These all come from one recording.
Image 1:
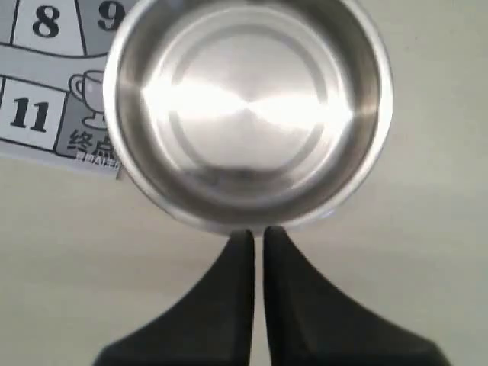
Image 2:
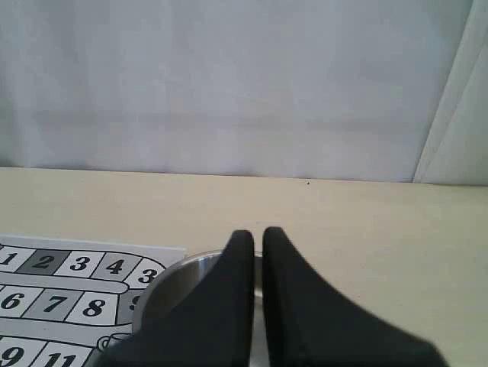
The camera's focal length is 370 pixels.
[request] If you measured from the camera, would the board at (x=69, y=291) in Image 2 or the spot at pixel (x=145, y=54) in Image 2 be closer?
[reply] board at (x=69, y=291) in Image 2
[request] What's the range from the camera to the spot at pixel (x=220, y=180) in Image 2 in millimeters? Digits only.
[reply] 696
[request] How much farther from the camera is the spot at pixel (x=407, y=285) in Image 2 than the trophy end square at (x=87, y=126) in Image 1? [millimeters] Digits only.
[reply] 177
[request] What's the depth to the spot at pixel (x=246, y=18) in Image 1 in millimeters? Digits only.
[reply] 270
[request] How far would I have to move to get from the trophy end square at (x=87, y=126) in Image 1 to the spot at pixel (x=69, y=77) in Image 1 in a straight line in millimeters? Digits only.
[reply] 37
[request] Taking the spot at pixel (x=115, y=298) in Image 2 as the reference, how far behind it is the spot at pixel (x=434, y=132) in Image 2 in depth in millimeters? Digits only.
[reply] 226
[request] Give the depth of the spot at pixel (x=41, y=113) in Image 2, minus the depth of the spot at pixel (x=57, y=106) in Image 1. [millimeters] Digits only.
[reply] 395
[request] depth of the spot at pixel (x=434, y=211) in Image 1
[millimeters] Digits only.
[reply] 281
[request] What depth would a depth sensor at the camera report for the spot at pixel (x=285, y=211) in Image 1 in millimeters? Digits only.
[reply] 254
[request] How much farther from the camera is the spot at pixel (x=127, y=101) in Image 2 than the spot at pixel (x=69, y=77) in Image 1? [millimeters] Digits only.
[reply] 375
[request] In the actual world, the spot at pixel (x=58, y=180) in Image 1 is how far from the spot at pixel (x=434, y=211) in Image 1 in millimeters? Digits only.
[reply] 278
